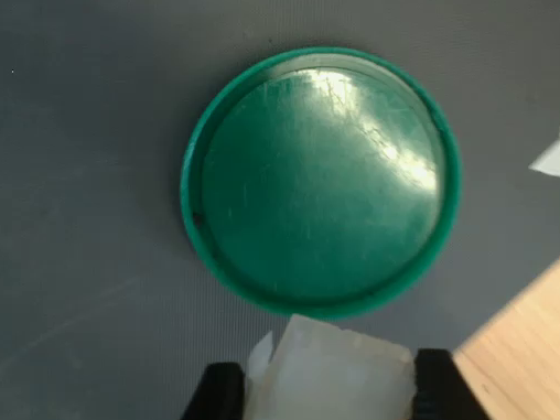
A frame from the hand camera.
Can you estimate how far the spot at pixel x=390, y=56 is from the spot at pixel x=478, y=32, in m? 0.028 m
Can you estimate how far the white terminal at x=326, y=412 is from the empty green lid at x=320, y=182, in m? 0.103 m
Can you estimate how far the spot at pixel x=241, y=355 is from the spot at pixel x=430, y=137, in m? 0.097 m
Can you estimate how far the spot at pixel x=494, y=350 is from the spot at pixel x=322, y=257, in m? 0.075 m
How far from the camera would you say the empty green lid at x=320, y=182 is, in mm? 211 mm
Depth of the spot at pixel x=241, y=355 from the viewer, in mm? 230 mm
